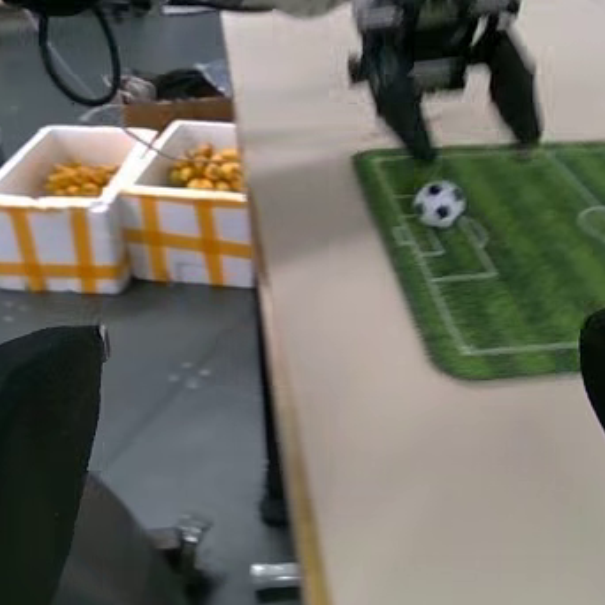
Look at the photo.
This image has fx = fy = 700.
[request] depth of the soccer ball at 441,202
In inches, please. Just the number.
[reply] 12.7
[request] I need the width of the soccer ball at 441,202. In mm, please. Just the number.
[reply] 23
